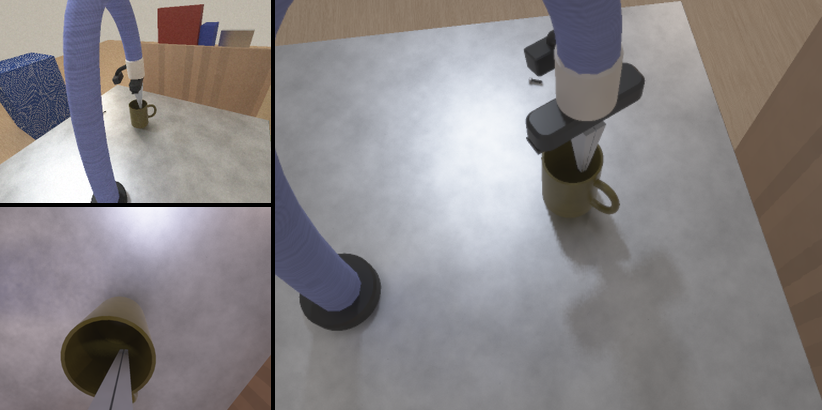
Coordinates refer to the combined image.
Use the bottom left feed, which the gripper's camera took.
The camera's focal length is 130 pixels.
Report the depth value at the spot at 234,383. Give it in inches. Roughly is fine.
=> 9 inches
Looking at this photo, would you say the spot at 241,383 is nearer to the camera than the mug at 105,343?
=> No
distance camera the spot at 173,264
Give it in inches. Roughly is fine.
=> 7 inches
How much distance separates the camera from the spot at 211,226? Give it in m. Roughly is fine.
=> 0.16 metres
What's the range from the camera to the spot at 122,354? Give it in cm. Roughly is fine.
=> 11 centimetres
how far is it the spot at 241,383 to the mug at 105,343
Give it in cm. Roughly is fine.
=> 23 centimetres
